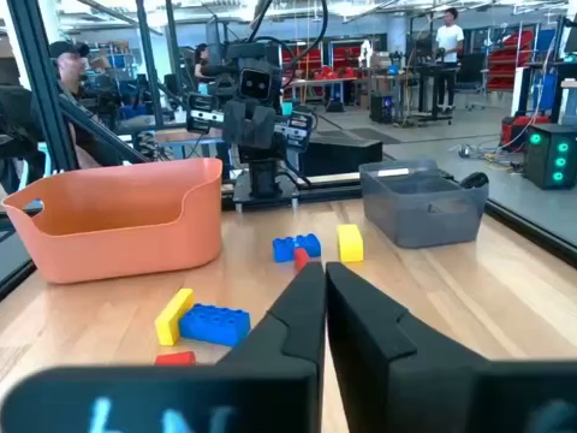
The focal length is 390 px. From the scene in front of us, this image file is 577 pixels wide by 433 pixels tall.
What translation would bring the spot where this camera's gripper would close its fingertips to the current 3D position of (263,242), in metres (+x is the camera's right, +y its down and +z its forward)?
(-0.049, 0.022, 0.491)

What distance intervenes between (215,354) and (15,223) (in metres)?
0.31

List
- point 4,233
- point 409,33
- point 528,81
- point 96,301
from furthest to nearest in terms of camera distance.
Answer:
point 409,33
point 528,81
point 4,233
point 96,301

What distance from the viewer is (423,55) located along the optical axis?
200.24 inches

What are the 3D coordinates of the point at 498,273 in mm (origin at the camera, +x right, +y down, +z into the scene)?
(254, 69, 467)

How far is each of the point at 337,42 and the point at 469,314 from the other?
17.595ft

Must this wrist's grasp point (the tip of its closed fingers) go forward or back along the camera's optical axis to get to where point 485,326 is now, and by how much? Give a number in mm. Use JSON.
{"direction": "forward", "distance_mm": 267}

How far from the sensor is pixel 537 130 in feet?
10.75

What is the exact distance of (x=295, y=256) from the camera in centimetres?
51.8

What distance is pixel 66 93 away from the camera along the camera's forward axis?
67.3 cm

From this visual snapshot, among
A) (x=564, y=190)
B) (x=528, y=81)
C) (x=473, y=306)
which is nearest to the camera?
(x=473, y=306)

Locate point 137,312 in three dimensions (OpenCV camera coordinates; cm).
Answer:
(-17.1, 10.8, 44.0)

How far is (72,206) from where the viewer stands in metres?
0.62

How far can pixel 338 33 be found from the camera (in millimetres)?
5101

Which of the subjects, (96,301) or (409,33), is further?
(409,33)

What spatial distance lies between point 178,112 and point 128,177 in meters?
1.77

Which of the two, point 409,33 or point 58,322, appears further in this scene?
point 409,33

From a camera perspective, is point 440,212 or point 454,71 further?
point 454,71

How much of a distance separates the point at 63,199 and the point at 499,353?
0.62 m

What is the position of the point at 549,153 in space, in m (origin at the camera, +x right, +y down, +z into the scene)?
(2.108, -0.510, 3.091)

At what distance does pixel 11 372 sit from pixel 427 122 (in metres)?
5.83

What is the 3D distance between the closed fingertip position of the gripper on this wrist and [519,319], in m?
0.36

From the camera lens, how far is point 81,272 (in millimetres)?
507

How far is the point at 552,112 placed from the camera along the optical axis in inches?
143.04

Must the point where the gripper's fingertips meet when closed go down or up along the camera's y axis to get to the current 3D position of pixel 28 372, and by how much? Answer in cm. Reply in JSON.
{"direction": "down", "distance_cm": 12.5}

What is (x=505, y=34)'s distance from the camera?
4934mm

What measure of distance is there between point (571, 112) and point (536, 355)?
13.556ft
